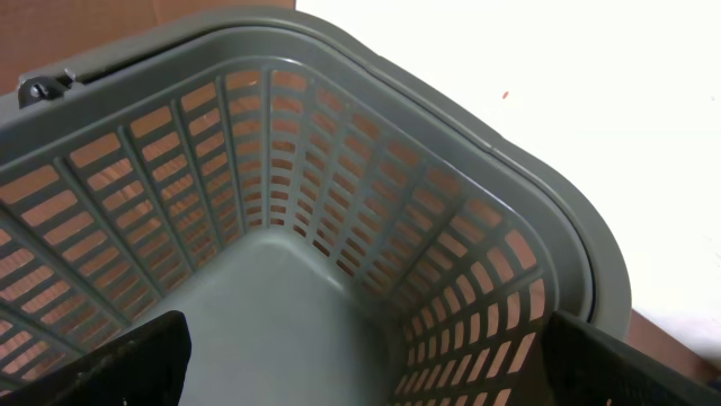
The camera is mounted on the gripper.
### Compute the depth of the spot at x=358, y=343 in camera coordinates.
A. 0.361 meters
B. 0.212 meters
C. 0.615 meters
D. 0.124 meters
A

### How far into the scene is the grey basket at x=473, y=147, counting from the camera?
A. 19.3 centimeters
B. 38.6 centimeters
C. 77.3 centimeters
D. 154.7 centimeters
A

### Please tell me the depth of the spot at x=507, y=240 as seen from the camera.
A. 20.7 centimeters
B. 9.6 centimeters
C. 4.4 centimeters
A

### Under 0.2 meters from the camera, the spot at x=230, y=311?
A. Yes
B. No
B

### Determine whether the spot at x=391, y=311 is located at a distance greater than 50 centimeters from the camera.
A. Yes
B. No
B

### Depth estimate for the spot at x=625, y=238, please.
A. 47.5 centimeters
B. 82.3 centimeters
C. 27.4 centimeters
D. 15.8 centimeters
A

